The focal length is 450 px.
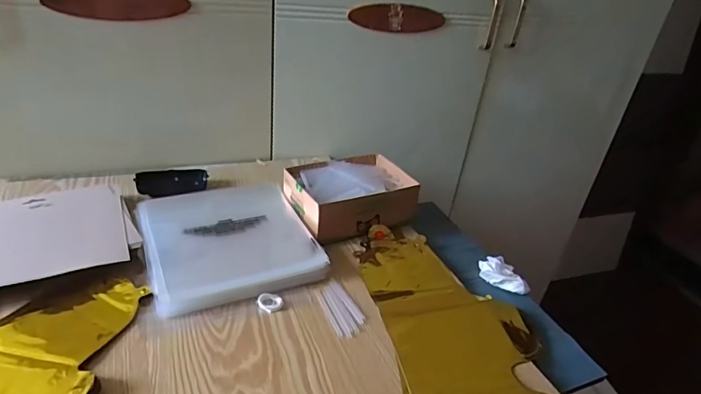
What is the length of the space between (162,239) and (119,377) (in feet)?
0.66

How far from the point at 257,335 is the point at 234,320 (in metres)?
0.04

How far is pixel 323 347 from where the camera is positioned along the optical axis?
0.51 meters

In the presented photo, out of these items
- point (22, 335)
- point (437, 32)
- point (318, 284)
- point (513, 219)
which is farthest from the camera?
point (513, 219)

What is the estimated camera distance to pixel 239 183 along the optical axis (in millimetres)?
813

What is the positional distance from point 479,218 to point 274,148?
1.06 m

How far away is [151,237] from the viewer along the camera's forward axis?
0.60 metres

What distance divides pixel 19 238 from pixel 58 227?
1.78 inches

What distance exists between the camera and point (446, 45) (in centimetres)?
91.0

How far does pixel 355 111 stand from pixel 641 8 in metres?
0.93

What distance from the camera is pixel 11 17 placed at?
64.3 cm

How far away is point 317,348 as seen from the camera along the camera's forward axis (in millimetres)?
503

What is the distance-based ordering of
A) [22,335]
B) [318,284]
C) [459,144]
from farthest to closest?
[459,144] > [318,284] > [22,335]

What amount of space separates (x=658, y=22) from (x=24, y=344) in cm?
148.0

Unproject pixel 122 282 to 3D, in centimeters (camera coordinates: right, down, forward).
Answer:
(-28.4, 10.7, 55.5)

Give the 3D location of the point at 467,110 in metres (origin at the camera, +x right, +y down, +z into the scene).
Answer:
(0.265, -0.196, 1.009)

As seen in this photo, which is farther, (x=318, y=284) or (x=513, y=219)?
(x=513, y=219)

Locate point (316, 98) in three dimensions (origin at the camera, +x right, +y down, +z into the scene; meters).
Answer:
(-0.069, -0.197, 0.887)

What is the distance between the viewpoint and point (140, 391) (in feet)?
1.43

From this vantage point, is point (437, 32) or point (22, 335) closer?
point (22, 335)

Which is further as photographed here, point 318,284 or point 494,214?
point 494,214

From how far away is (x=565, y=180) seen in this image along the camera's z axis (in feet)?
4.71

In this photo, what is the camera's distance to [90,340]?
1.561 feet
